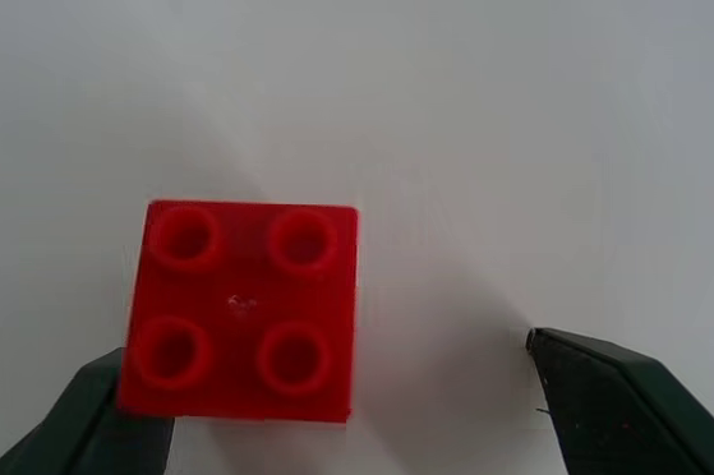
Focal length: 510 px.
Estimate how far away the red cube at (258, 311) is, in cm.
7.0
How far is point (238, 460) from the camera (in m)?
0.10
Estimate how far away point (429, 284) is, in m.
0.11
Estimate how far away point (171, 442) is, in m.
0.09
